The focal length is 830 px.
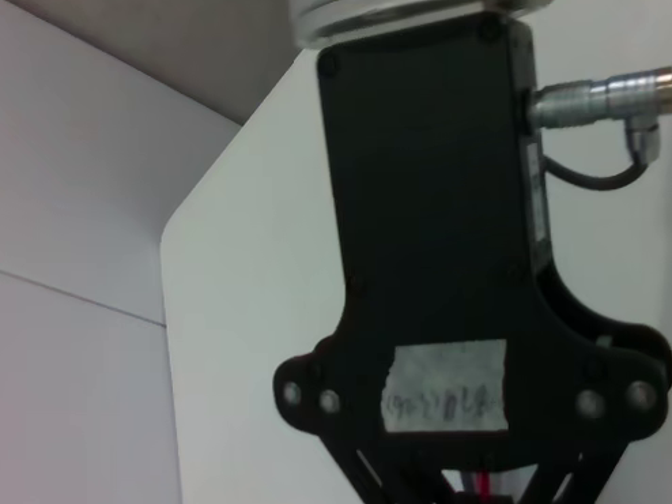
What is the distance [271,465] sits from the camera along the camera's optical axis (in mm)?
523

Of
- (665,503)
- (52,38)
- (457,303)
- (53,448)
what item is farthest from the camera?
(52,38)

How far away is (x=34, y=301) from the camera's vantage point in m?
0.600

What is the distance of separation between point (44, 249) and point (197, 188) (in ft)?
0.480

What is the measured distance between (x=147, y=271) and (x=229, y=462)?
0.218 metres

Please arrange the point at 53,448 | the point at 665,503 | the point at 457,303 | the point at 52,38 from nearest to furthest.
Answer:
the point at 457,303
the point at 665,503
the point at 53,448
the point at 52,38

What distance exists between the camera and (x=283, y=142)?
622 millimetres

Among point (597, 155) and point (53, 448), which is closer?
point (597, 155)

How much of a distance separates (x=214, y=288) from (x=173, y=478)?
14.6 cm

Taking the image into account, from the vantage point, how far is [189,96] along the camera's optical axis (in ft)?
3.106

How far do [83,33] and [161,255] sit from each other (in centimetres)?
26.3

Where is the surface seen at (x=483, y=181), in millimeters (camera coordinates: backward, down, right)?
(-158, -13, 28)

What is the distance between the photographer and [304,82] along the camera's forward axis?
62.4 cm

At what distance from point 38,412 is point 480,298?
1.491 feet

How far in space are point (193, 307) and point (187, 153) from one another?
0.264m

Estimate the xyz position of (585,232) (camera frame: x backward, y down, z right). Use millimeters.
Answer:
(-381, -9, 114)

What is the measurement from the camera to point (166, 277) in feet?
2.377

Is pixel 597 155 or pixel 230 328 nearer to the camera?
pixel 597 155

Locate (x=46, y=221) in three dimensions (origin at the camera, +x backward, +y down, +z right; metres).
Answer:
(-0.657, -0.024, -0.228)

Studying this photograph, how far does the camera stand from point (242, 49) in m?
0.934

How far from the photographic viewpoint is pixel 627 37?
15.55 inches

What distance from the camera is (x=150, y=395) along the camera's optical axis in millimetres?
632

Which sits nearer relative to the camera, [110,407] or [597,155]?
[597,155]
